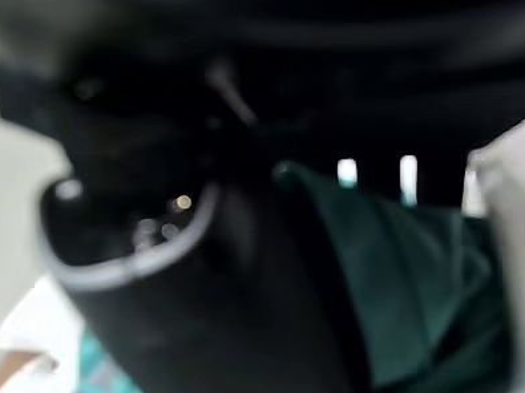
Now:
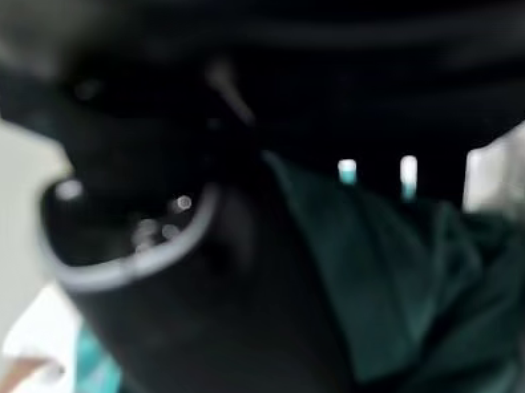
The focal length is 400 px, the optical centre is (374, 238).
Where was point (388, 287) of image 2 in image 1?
moved
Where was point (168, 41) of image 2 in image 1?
on the gripper
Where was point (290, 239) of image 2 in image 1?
on the gripper
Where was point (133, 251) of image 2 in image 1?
on the gripper
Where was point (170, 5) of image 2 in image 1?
on the gripper
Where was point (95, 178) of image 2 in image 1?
on the gripper
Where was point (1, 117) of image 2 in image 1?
on the gripper
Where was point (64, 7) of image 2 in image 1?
on the gripper
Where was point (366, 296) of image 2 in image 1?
moved
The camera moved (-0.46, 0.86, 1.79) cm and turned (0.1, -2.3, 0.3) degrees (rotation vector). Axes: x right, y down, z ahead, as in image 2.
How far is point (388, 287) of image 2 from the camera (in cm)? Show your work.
In image 1: it moved, so can't triangulate
Depth by eye ≈ 8.5 cm
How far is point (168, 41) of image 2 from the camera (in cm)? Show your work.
In image 1: it moves with the camera, so can't triangulate
Depth by eye ≈ 4.8 cm
